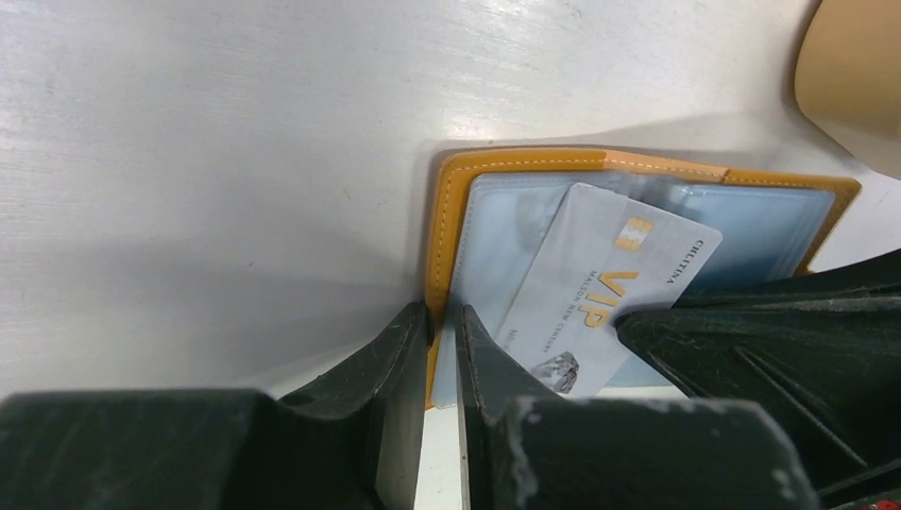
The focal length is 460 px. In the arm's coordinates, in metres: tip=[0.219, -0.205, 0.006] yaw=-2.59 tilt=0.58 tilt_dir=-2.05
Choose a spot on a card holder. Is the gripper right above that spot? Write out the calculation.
Card holder: at (567, 165)
Going straight down, the gripper lands at: (439, 308)
Gap right in the picture ≈ 0.043 m
Gap up in the picture ≈ 0.042 m
Picture right, in the arm's axes = (cos(yaw), sin(yaw)) = (cos(-2.59), sin(-2.59)) = (-0.852, -0.524)
Picture up, in the arm's axes = (-sin(yaw), cos(yaw)) = (0.524, -0.852)
Move = gap right · picture right + gap up · picture up = 0.043 · (-0.852, -0.524) + 0.042 · (0.524, -0.852) = (-0.015, -0.058) m
New position = tip + move = (0.219, -0.205) + (-0.015, -0.058) = (0.204, -0.263) m
Distance to move = √((-0.015)² + (-0.058)²) = 0.060 m
Lined up (within 0.02 m)? 0.060 ≥ 0.02, so no
